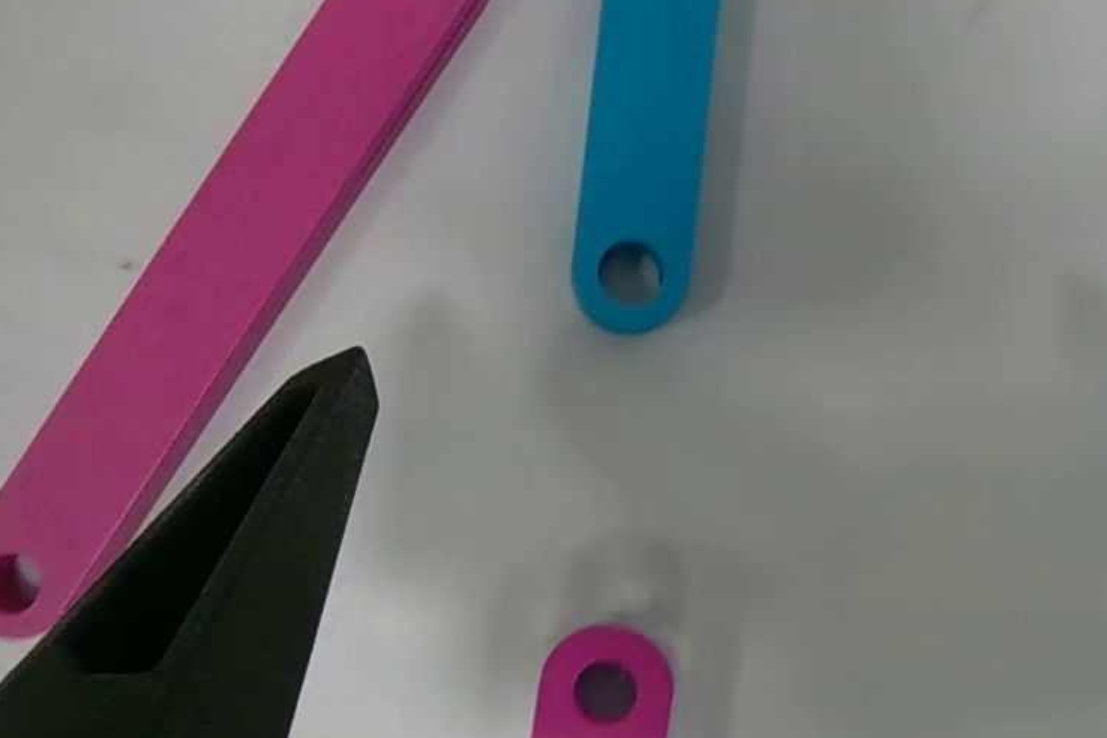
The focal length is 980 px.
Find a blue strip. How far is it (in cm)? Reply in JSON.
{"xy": [638, 221], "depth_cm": 14.6}
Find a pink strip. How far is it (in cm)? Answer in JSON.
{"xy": [390, 26], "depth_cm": 14.5}
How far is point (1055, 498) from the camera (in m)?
0.156
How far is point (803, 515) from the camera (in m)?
0.155
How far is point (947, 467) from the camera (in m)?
0.155
